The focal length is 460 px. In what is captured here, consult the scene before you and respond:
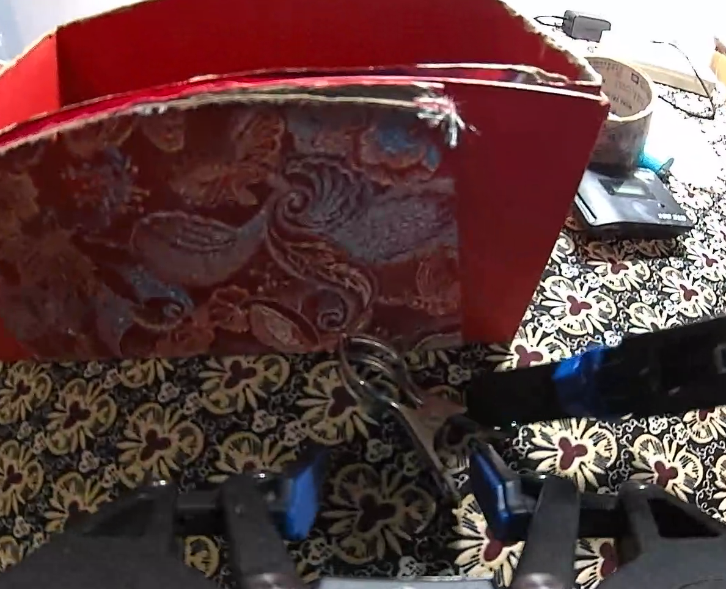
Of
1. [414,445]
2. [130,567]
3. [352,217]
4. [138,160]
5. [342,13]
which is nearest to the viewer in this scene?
[130,567]

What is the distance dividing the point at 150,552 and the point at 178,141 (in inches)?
4.06

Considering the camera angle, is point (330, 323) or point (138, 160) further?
point (330, 323)

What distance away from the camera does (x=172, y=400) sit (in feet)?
0.628

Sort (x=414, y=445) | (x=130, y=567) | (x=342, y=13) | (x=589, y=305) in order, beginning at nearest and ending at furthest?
(x=130, y=567)
(x=414, y=445)
(x=589, y=305)
(x=342, y=13)

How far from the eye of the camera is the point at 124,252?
0.489 ft

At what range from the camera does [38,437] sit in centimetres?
17.6

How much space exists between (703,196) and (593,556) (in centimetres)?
31.4

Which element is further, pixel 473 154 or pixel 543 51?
pixel 543 51

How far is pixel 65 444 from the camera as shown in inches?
6.85

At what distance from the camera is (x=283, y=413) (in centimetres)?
18.7

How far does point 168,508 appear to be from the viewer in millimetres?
78

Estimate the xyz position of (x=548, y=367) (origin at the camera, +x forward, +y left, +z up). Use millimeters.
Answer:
(120, -52, -20)

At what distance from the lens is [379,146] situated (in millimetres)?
123

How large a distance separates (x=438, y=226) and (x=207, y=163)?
7.6cm

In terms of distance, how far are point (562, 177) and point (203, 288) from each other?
0.133m

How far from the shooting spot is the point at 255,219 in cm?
14.2

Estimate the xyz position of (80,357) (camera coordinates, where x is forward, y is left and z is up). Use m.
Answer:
(0.202, 0.148, -0.028)

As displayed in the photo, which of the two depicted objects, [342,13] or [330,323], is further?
[342,13]

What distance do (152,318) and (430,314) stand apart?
118mm

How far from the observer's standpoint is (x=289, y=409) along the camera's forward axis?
188 millimetres

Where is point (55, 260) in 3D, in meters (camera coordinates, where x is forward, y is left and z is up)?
(0.149, 0.121, 0.016)

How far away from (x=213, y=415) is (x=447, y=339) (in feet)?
0.356
